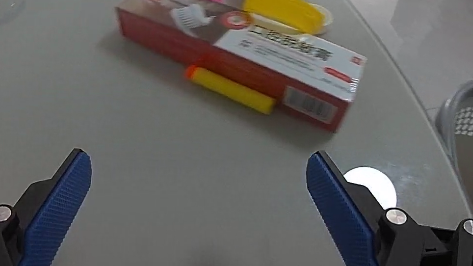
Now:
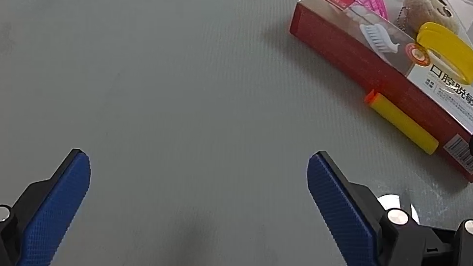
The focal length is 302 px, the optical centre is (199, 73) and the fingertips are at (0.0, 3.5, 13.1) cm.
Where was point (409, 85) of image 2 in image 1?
[219, 51]
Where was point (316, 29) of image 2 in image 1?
[135, 25]
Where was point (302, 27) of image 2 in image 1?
[127, 27]
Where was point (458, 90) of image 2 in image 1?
[287, 41]
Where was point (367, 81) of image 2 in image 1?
[189, 59]
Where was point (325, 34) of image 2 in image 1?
[143, 28]
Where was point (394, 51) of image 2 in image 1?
[205, 23]
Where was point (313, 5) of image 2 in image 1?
[129, 5]
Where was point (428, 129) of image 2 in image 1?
[258, 89]
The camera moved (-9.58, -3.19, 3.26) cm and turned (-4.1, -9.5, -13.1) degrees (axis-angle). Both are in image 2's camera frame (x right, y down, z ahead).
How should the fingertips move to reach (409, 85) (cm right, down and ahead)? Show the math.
In image 1: (219, 51)
Lens distortion: too large to triangulate
Depth: about 17.9 cm
Right of the camera: about 15.2 cm
Down from the camera: about 0.9 cm
From the fingertips = (right, down, depth) - fingertips = (15.2, 0.9, 17.9) - (0.0, 3.5, 13.1) = (15.2, -2.6, 4.8) cm
Is that point where the fingertips would close? no
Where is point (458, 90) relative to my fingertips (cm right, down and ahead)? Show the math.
In image 1: (287, 41)
Lens distortion: too large to triangulate
Depth: about 16.7 cm
Right of the camera: about 19.9 cm
Down from the camera: about 1.3 cm
From the fingertips = (right, down, depth) - fingertips = (19.9, 1.3, 16.7) - (0.0, 3.5, 13.1) = (19.9, -2.2, 3.6) cm
Is that point where the fingertips would close? no
